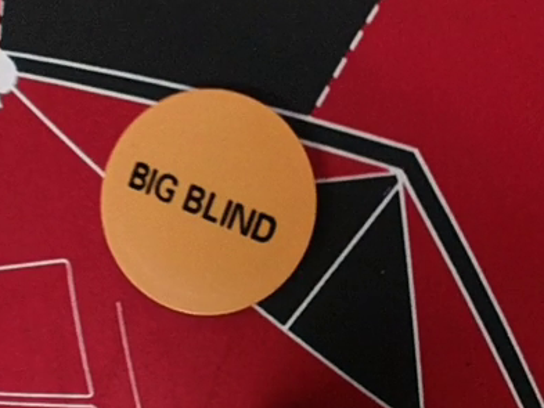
Input: Which one is less deep in the scene, the point at x=0, y=60 or the point at x=512, y=374? Answer in a sentence.
Output: That's the point at x=512, y=374.
Input: Range to the point at x=211, y=156? Answer in a sentence.
Output: Its depth is about 4.0 inches.
Input: Find the distance between the point at x=428, y=140 and the camera. Tell me briefly.
Output: Estimated at 3.8 inches.
Input: How far back from the lens is the point at x=493, y=64? Tell me briefly.
Output: 3.8 inches.
